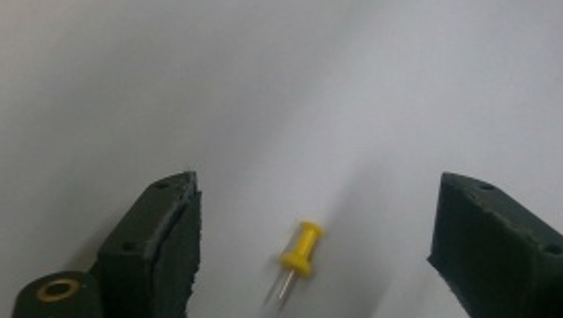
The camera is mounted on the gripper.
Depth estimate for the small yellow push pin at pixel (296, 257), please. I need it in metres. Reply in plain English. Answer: The small yellow push pin at pixel (296, 257) sits about 0.112 meters away.
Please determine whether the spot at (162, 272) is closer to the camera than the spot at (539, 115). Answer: yes
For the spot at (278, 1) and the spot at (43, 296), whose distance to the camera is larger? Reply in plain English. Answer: It would be the spot at (278, 1).
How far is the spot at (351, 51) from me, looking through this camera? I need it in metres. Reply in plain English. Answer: Maybe 0.146 meters.
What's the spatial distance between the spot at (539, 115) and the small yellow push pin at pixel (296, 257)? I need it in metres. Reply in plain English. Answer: The distance is about 0.097 meters.
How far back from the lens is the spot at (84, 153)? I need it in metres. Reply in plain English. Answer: Its depth is about 0.121 meters.
